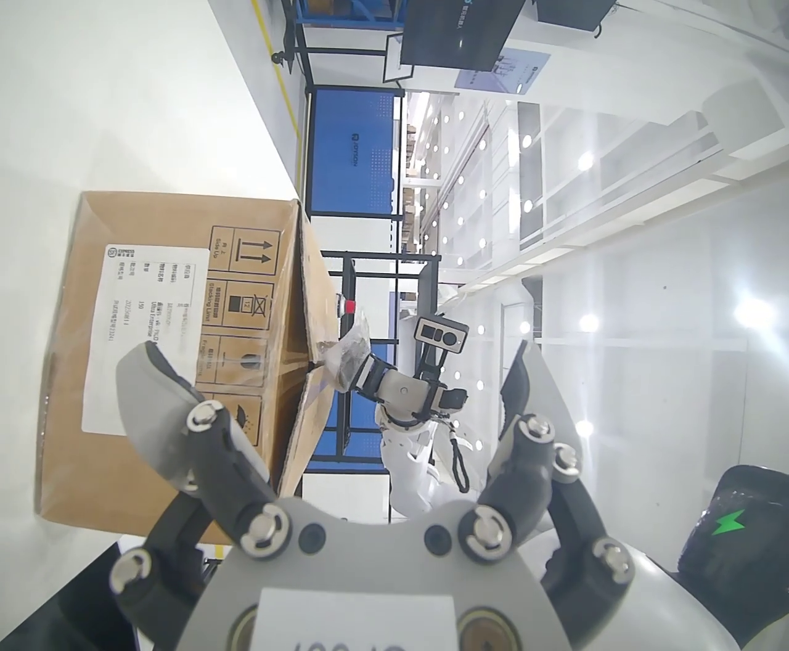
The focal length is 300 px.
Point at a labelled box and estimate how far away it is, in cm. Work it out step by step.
Pixel: (237, 249)
Edges: (210, 247), (279, 253)
Size in pixels = √((279 - 210)² + (253 - 247)²) = 69 px
Actual size ≈ 4.6 cm
Distance from the camera = focal length × actual size / size in pixels = 300 × 4.6 / 69 = 20.0 cm
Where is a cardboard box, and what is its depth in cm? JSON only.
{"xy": [225, 281], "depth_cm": 19.2}
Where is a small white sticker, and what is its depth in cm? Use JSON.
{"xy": [151, 290], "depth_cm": 18.9}
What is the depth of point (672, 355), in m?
3.401
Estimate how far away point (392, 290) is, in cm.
325.5
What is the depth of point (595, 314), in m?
4.243
